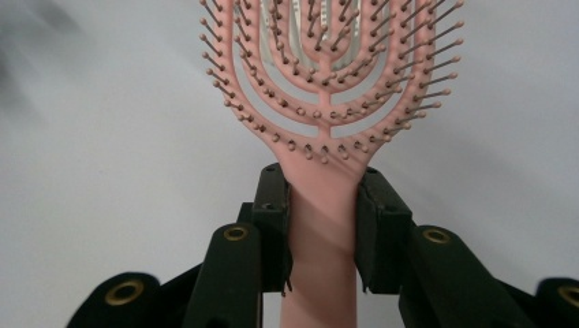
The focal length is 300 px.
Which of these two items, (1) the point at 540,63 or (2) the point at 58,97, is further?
(2) the point at 58,97

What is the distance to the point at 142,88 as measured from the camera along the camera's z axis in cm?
26.5

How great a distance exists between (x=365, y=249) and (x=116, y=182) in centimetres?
21.3

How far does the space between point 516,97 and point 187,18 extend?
0.29 metres

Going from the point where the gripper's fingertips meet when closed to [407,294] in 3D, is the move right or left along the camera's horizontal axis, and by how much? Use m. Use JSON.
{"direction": "right", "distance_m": 0.019}

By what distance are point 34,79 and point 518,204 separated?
1.379ft

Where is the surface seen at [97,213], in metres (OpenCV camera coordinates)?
(-0.142, 0.037, 0.218)

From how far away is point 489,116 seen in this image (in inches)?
8.02

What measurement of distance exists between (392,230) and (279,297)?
0.13m

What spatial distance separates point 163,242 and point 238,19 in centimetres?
17.1

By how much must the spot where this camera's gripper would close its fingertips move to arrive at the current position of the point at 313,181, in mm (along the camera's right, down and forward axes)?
(-2, -2, -30)

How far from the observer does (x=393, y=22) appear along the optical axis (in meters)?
0.07

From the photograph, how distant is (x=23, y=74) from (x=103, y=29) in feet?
0.29

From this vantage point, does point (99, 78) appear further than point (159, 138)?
Yes

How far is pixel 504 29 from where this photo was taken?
0.23 meters

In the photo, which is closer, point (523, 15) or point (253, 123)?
point (253, 123)

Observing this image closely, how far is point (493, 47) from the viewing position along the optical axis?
22.7cm

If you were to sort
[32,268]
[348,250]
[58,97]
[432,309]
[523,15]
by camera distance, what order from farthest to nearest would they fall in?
[58,97], [523,15], [32,268], [348,250], [432,309]

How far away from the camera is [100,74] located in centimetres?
28.1

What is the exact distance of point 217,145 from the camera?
0.745 feet

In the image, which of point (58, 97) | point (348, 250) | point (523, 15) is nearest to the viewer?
point (348, 250)

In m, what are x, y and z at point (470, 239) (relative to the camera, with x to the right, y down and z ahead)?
(0.107, 0.045, 0.173)

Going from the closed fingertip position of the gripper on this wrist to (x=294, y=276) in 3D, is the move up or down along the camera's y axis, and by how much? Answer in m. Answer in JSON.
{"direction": "down", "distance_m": 0.027}

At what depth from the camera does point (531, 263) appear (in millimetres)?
164

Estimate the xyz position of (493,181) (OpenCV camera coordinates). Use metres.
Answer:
(0.129, 0.011, 0.185)

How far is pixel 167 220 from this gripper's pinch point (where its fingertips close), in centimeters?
13.8

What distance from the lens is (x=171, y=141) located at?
0.23 meters
